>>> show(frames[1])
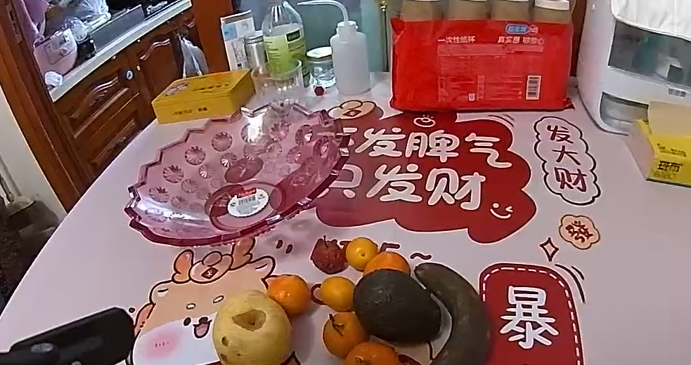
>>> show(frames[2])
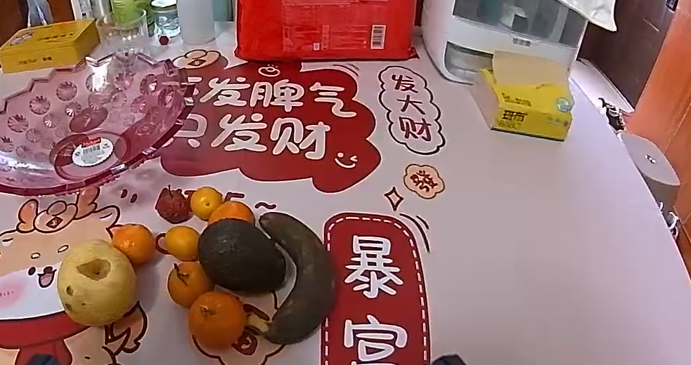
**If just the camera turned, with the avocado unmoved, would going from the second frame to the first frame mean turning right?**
No

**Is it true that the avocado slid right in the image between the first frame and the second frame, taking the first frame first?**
No

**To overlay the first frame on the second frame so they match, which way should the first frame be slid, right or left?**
Left

